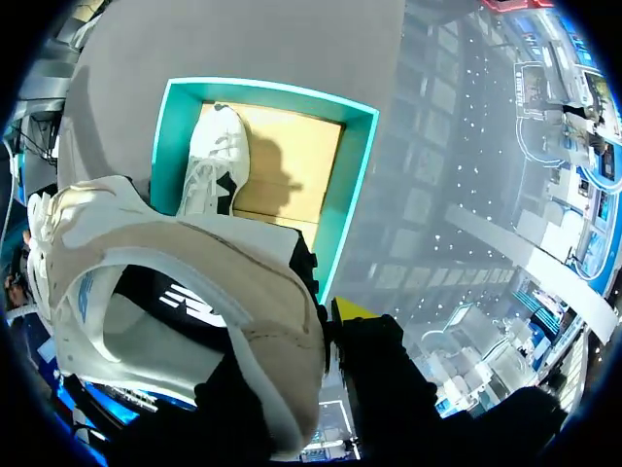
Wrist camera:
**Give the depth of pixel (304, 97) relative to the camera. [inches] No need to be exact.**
9 in

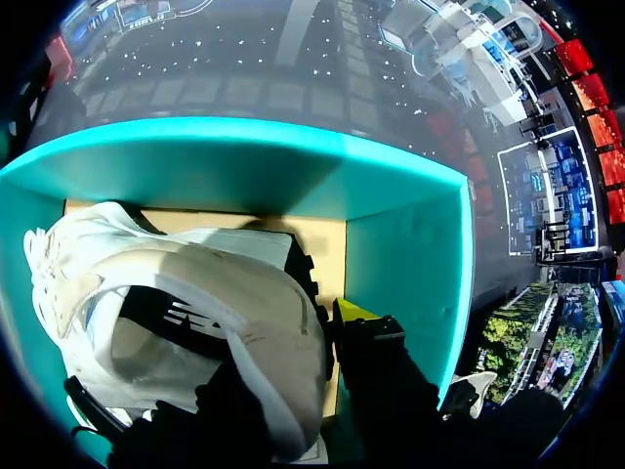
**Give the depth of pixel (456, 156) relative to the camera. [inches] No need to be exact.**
12 in

